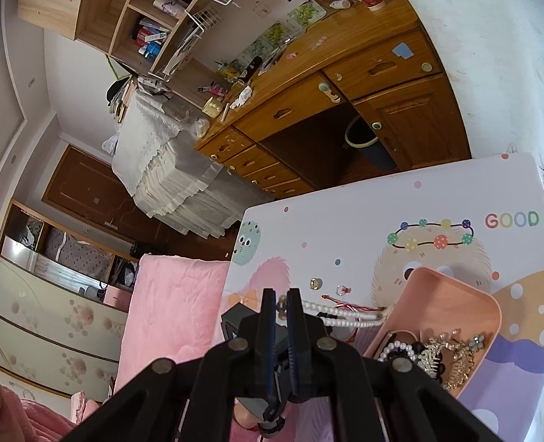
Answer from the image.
How far is the point at (340, 227) from me, looking through this camera (centimetres)? Number only. 41.6
How far is the point at (319, 151) from me, looking through this camera (centimetres)? Number only. 136.0
How far is the point at (198, 367) from me, looking through this camera (centimetres)? Number only. 6.7
How far is the point at (239, 241) from me, looking through this camera (centimetres)? Number only. 64.5
How far is the point at (471, 273) from me, looking through this camera (centimetres)? Number only. 22.2
How far is the point at (139, 88) from me, looking through this camera (centimetres)? Number only. 109.4
distance camera the point at (480, 273)
Report lengths in centimetres. Number only. 21.3
